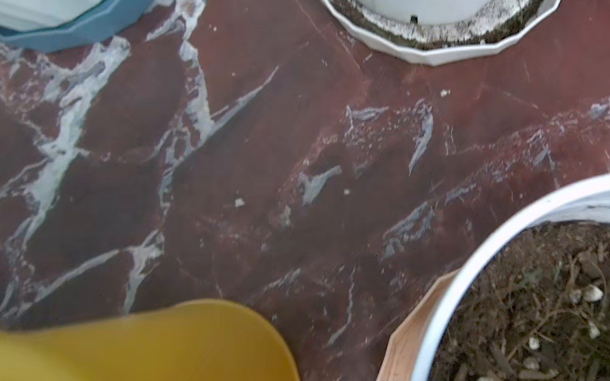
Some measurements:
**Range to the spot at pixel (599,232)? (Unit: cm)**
The camera is 11.0 cm from the spot at pixel (599,232).

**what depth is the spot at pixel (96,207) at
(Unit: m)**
Depth: 0.246 m.

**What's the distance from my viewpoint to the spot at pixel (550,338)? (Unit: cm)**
10.7 cm, roughly.

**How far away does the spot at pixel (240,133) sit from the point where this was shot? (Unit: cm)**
23.5 cm or so.

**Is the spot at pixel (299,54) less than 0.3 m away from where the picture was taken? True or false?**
true

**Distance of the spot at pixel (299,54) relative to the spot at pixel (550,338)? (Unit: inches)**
Close to 7.3 in.

